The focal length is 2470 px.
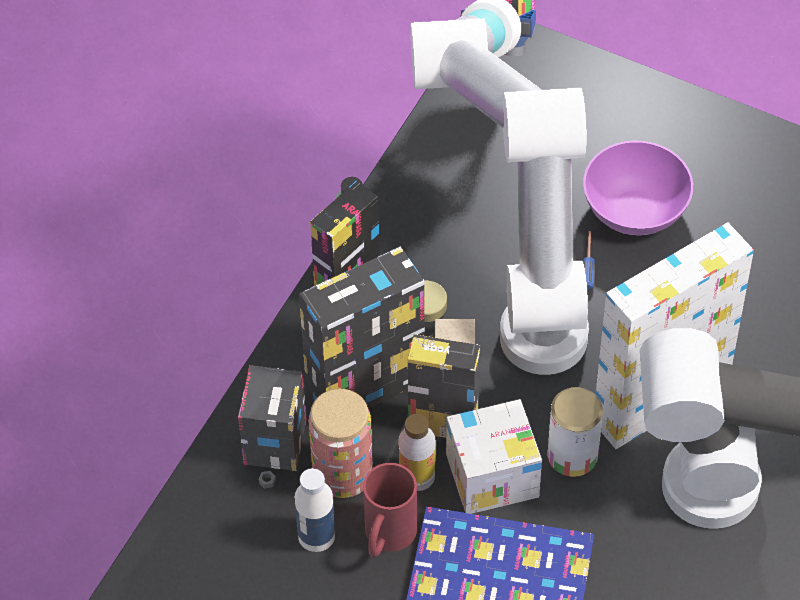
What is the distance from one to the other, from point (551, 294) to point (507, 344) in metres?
0.121

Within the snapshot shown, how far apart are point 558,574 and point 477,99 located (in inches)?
24.54

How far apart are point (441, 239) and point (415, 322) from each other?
0.944 feet

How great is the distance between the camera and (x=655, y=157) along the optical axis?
3.467 m

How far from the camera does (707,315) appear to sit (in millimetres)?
3111

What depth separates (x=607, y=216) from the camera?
3.448m

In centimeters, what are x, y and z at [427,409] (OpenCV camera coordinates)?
(3.6, 14.2, 320.8)

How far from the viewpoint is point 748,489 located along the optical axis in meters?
3.112

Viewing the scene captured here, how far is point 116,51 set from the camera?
448.5 centimetres

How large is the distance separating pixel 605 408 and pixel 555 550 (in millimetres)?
201

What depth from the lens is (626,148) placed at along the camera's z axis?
136.39 inches

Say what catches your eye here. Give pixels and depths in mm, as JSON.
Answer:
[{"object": "bottle", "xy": [418, 450], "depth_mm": 3134}, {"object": "box", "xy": [442, 379], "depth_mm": 3140}]

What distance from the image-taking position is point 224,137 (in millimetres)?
4371

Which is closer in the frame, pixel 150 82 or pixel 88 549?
pixel 88 549

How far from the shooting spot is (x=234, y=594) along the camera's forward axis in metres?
3.131

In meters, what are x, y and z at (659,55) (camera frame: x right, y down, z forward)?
(0.470, -0.443, 4.468)

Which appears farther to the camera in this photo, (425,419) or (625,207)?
(625,207)

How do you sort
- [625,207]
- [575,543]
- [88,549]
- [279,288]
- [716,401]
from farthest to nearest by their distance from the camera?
1. [279,288]
2. [88,549]
3. [625,207]
4. [575,543]
5. [716,401]
